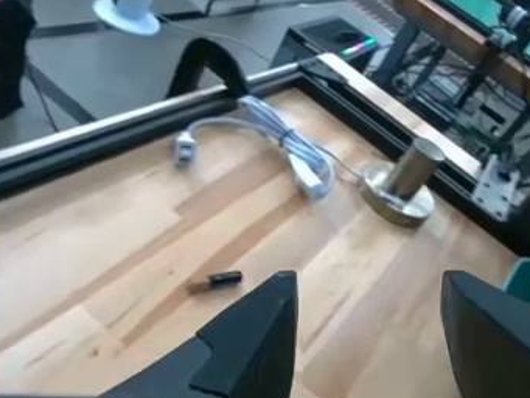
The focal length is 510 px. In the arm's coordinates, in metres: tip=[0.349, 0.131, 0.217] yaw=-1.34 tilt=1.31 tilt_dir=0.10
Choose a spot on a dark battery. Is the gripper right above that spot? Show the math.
Dark battery: at (216, 280)
Spot straight below the gripper: below the picture
Offset right in the picture ≈ -0.004 m
Offset up in the picture ≈ 0.197 m
Picture right, in the arm's axes = (cos(yaw), sin(yaw)) = (cos(-1.34), sin(-1.34)) = (0.229, -0.973)
Picture up, in the arm's axes = (-sin(yaw), cos(yaw)) = (0.973, 0.229)
Move = offset right * picture right + offset up * picture up = -0.004 * (0.229, -0.973) + 0.197 * (0.973, 0.229) = (0.191, 0.049) m
New position = tip + move = (0.349, 0.131) + (0.191, 0.049) = (0.540, 0.180) m
Length of the move = sqrt(0.191^2 + 0.049^2) = 0.197 m
Lined up (within 0.02 m)? 0.197 >= 0.02, so no
